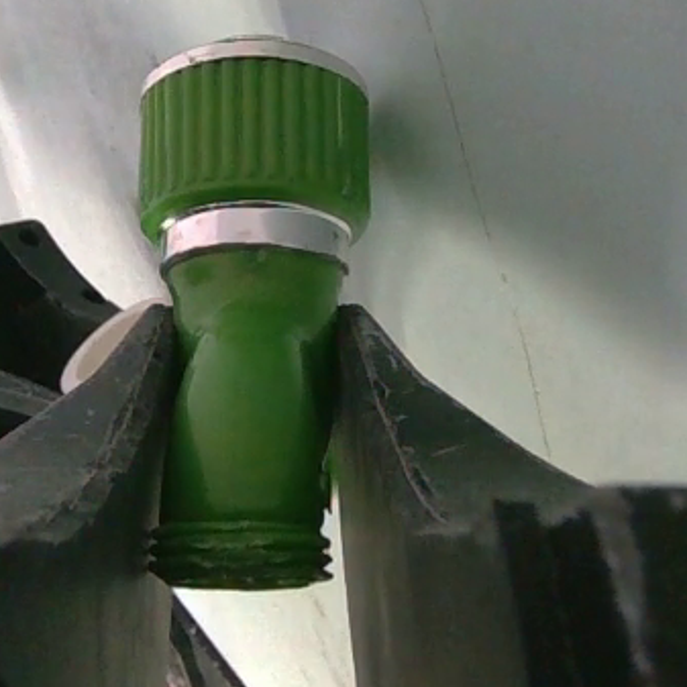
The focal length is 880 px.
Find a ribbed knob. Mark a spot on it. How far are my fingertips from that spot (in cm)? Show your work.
Where the fingertips would meet: pixel (257, 323), depth ≈ 14.9 cm
Ribbed knob: pixel (251, 102), depth ≈ 12.6 cm
Ahead = object depth - fingertip depth = 12.6 - 14.9 = -2.3 cm
Right of the fingertips ≈ -0.1 cm
Down from the fingertips ≈ -3.4 cm
Distance = sqrt(ahead^2 + right^2 + down^2) = sqrt((-2.3)^2 + (-0.1)^2 + (-3.4)^2) = 4.1 cm
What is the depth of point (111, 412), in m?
0.097
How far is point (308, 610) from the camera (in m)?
0.294
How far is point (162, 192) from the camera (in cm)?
12.9
